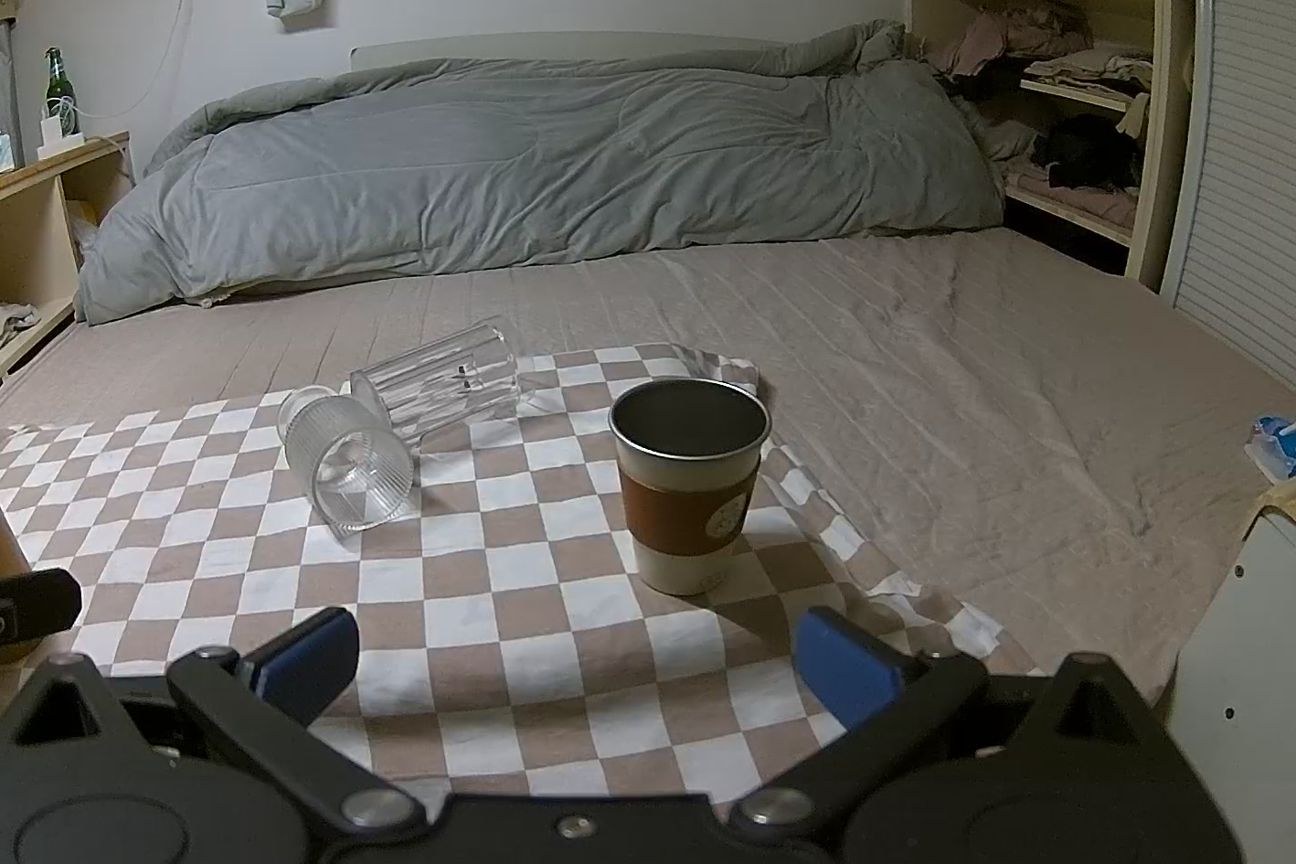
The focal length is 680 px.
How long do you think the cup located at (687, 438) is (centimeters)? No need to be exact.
Around 12cm
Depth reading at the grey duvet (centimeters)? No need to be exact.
Around 109cm
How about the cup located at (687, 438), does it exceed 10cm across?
No
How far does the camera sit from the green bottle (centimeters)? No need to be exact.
Around 103cm
